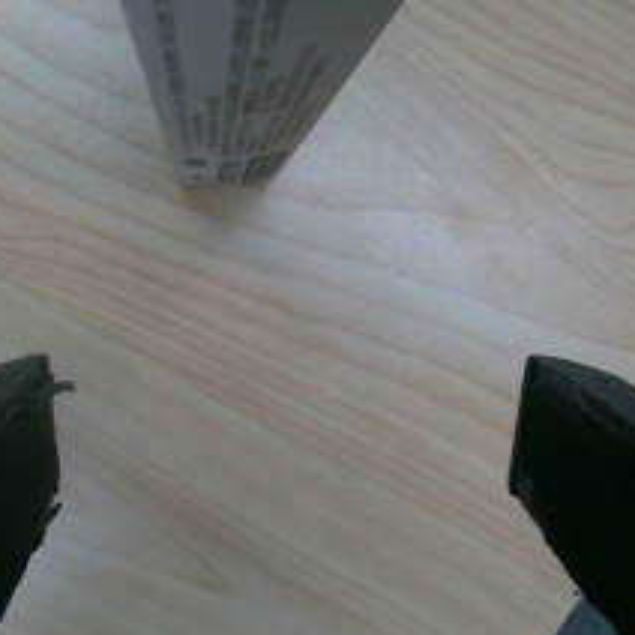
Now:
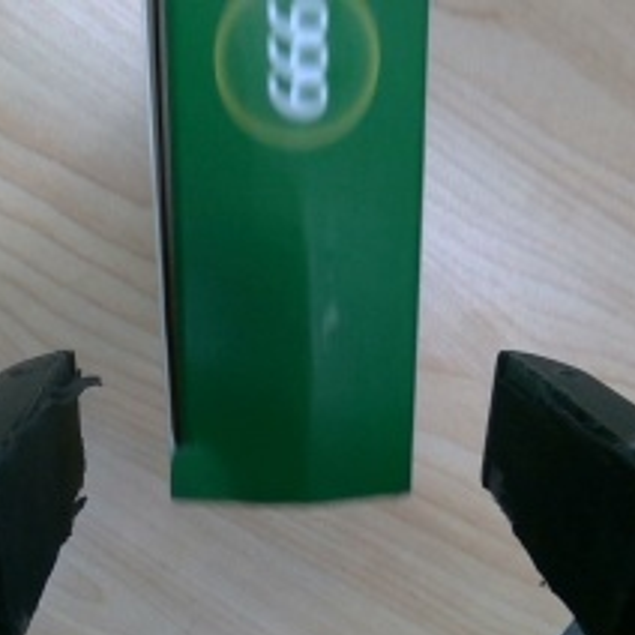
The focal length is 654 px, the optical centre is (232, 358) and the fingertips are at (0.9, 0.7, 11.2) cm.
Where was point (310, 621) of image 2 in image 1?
[329, 526]
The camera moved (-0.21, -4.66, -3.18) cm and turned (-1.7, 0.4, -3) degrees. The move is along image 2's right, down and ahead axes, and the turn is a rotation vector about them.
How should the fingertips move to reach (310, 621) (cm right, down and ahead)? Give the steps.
Match in image 1: (329, 526)
Lens distortion: small
With the camera's turn undone = (329, 526) rotated by (1.7, -0.4, 3) degrees = (315, 510)
Parallax in y = 510 - 621 = -111 px
Pixels from centre = 510 - 358 = 152 px
Depth = (focal length * move down - pixels from centre * move ahead) / parallax = (654 * (-4.66) - 152 * (-3.18)) / (-111) = (-3047.64 - (-483.36)) / (-111) = -2564.28 / (-111) = 23.1 cm
Right of the camera = (x - centre x) * depth / focal length = (310 - 232) * 23.1 / 654 = 2.8 cm
Down from the camera = (y - centre y) * depth / focal length = (621 - 358) * 23.1 / 654 = 9.3 cm
From the fingertips = (right, down, depth) - fingertips = (2.8, 9.3, 23.1) - (0.9, 0.7, 11.2) = (1.9, 8.6, 11.9) cm
If I closed now, would that point be between the fingertips? no
